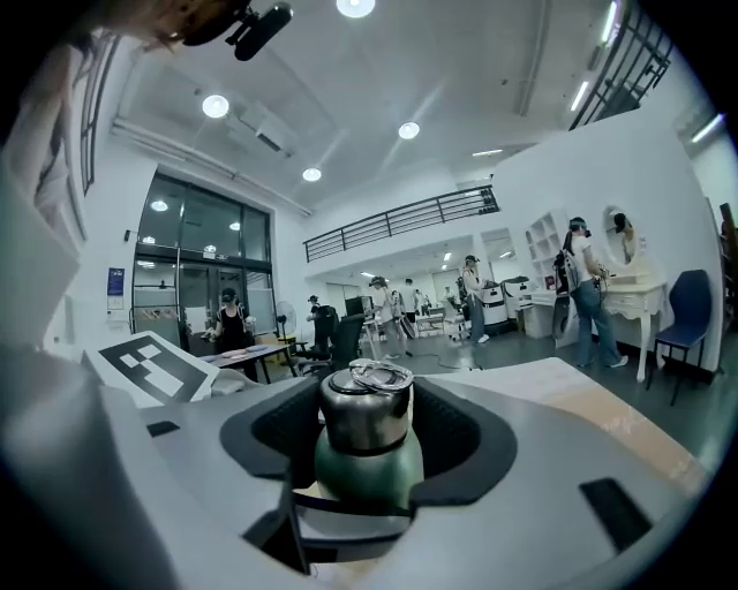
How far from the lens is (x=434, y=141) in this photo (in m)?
3.884

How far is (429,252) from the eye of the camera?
5024 mm

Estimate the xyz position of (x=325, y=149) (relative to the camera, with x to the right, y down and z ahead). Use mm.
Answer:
(-1108, -3889, 3887)

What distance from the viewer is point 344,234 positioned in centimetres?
538.1

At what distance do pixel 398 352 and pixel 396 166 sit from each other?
17.582ft

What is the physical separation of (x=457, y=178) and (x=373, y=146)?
3413 mm

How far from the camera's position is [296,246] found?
5685 mm

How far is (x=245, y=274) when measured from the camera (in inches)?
157.39

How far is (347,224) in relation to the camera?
5404 mm

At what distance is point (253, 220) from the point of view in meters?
4.499

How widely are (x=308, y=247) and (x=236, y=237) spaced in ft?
8.112

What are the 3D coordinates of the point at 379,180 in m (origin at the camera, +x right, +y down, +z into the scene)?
(0.439, -3.616, 5.062)

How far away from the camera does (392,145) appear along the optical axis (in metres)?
4.033

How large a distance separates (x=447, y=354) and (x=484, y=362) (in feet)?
2.438

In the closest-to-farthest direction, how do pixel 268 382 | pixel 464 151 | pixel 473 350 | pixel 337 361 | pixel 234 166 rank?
pixel 337 361
pixel 268 382
pixel 473 350
pixel 234 166
pixel 464 151

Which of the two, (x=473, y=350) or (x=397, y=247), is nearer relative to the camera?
(x=473, y=350)

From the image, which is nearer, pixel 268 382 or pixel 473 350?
pixel 268 382
